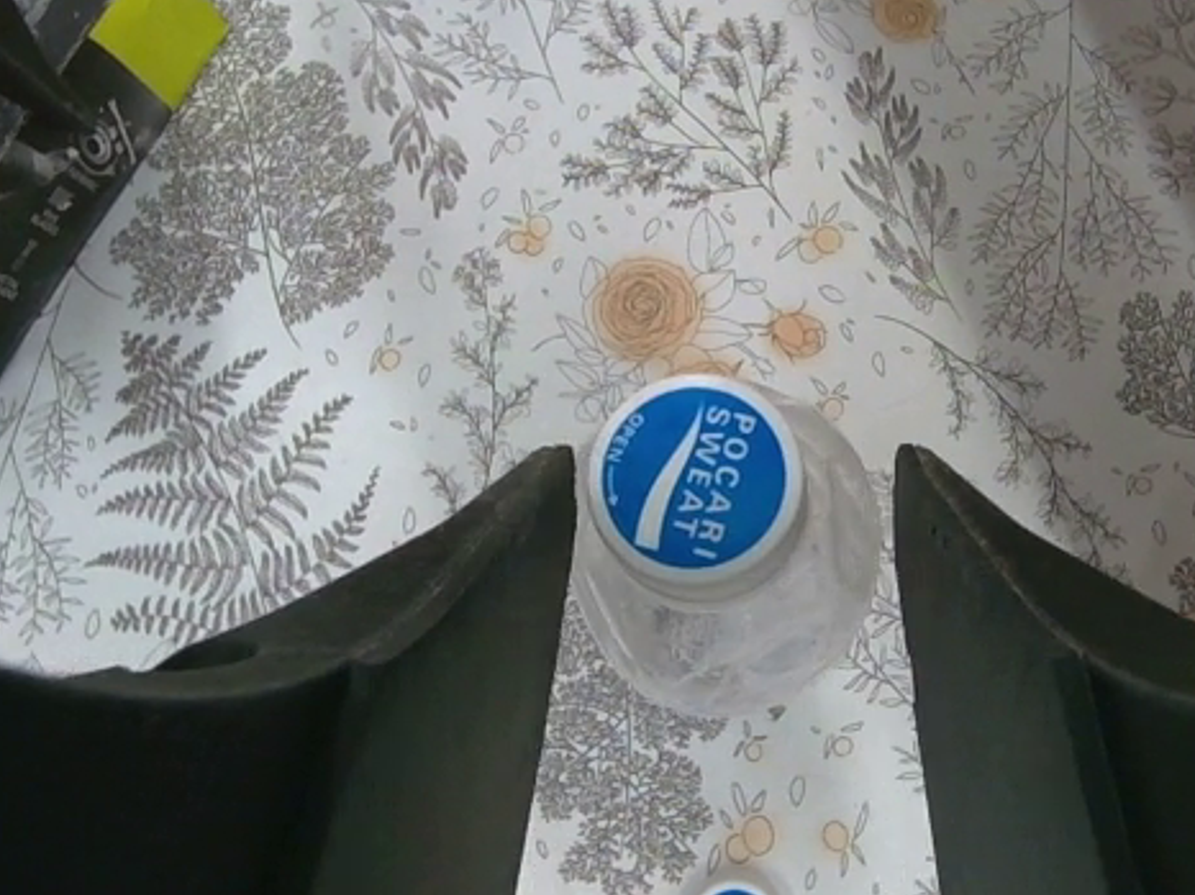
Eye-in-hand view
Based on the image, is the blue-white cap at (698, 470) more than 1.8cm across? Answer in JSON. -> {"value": true}
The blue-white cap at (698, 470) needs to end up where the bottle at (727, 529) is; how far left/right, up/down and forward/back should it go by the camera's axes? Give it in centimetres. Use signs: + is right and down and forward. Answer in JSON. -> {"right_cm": 0.4, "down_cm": 0.7, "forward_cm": -0.3}
